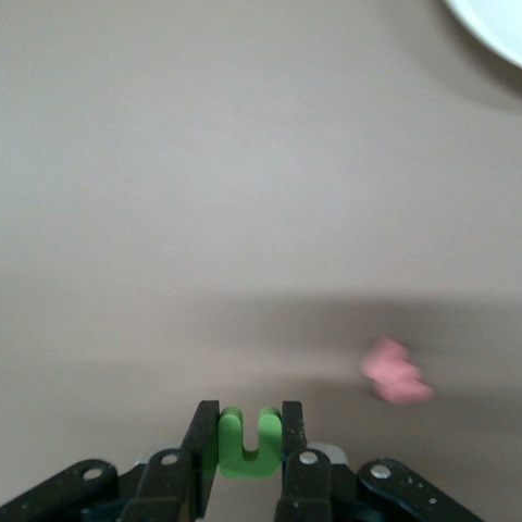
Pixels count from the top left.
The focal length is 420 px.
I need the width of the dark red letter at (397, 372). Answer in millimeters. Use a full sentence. The physical width of the dark red letter at (397, 372) comes out to 27mm.
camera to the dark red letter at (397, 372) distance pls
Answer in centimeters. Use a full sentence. Along the camera's viewing axis, the dark red letter at (397, 372) is 23.9cm out.
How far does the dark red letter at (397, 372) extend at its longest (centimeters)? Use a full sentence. The longest visible dimension of the dark red letter at (397, 372) is 4.2cm.
